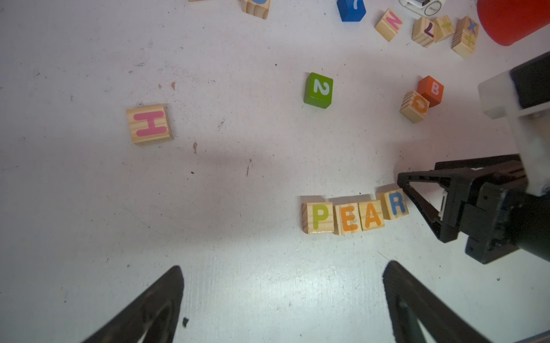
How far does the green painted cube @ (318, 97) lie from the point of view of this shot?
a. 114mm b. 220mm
b.
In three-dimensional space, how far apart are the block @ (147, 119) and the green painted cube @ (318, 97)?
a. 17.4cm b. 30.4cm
a.
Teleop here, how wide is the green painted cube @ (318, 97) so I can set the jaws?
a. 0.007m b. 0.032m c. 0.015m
b.
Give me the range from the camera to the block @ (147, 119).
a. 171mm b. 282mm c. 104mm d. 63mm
a.
